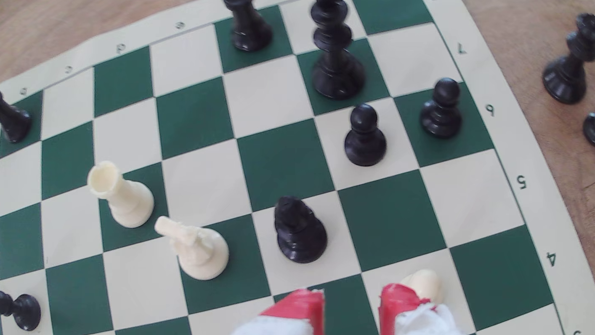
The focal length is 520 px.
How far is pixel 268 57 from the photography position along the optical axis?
0.830 ft

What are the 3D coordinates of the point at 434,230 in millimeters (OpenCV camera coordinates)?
(56, 26, 207)

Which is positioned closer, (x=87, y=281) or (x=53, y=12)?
(x=87, y=281)

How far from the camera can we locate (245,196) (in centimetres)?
22.4

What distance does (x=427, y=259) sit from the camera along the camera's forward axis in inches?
7.98

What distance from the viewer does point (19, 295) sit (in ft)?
0.689

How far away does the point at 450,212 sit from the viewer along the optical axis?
0.210 m

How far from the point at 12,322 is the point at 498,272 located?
0.230 m

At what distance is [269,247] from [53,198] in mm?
117

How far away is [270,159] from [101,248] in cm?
8.9

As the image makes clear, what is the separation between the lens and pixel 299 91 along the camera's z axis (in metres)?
0.242

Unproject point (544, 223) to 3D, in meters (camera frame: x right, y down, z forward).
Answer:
(0.106, 0.023, 0.202)

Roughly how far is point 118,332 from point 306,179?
0.108 metres

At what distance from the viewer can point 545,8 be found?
253 millimetres

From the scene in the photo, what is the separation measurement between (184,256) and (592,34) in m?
0.197

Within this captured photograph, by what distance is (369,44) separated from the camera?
250mm

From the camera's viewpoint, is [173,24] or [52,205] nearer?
[52,205]

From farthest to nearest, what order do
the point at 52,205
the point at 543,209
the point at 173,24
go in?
the point at 173,24 > the point at 52,205 > the point at 543,209

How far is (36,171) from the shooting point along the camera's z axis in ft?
0.801

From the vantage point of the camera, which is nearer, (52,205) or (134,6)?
(52,205)

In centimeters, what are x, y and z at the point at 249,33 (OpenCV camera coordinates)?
(-2.4, -6.5, 24.5)

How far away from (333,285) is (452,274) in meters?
0.048

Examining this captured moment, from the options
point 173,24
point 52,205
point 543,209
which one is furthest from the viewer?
point 173,24
